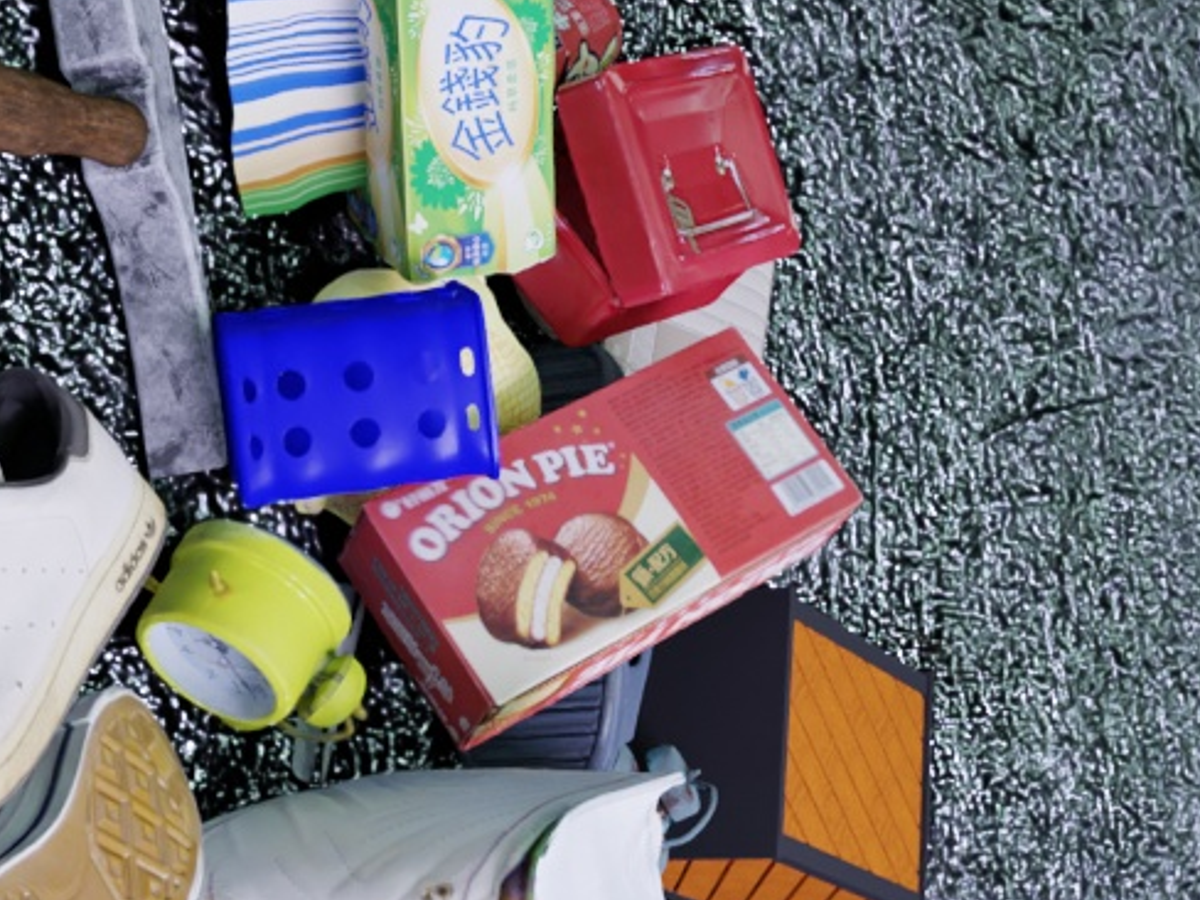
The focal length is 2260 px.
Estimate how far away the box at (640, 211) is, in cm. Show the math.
Edge pixels: (513, 280), (788, 192)
Actual span parallel to the image plane ≈ 15.5 cm
Span in the image = √((788 − 513)² + (280 − 192)²) = 289 px
Depth = focal length × actual span / span in the image = 2260 × 15.5 / 289 = 121.2 cm
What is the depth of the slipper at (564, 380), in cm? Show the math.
Edge pixels: (607, 352), (539, 769)
Actual span parallel to the image plane ≈ 21.9 cm
Span in the image = √((607 − 539)² + (769 − 352)²) = 423 px
Depth = focal length × actual span / span in the image = 2260 × 21.9 / 423 = 117.0 cm
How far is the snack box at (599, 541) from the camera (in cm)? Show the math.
Edge pixels: (388, 644), (797, 409)
Actual span parallel to the image plane ≈ 22.6 cm
Span in the image = √((797 − 388)² + (644 − 409)²) = 472 px
Depth = focal length × actual span / span in the image = 2260 × 22.6 / 472 = 108.2 cm
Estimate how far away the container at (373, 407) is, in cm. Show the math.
Edge pixels: (225, 413), (491, 377)
Actual span parallel to the image plane ≈ 11.9 cm
Span in the image = √((491 − 225)² + (413 − 377)²) = 268 px
Depth = focal length × actual span / span in the image = 2260 × 11.9 / 268 = 100.4 cm
